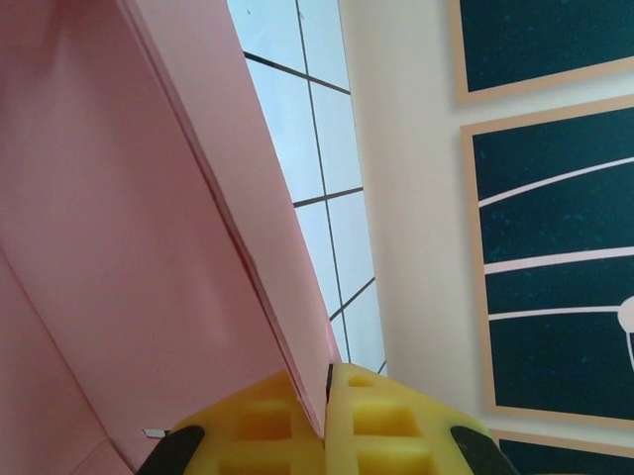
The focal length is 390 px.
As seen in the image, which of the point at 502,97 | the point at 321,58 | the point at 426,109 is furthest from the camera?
the point at 426,109

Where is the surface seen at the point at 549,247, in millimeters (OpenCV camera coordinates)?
(237, 6, 395)

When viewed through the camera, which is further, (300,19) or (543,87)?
(543,87)

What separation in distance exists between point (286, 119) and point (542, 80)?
0.851 feet

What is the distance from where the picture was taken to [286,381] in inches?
3.11

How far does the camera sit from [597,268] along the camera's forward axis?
14.97 inches

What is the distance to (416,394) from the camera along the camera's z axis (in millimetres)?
73

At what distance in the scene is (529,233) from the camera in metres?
0.400

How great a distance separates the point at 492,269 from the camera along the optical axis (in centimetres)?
42.1

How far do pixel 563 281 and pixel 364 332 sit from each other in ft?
0.688

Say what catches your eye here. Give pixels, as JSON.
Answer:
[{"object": "pink wall", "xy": [259, 198]}]

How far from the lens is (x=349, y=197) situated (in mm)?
385

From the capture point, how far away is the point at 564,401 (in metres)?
0.417

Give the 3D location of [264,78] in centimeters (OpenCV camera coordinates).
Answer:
(-3.5, -11.0, 26.4)

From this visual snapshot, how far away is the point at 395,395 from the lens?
73mm

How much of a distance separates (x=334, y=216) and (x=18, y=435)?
26.5 cm

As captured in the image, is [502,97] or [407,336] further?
[407,336]

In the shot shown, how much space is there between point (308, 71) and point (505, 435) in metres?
0.450
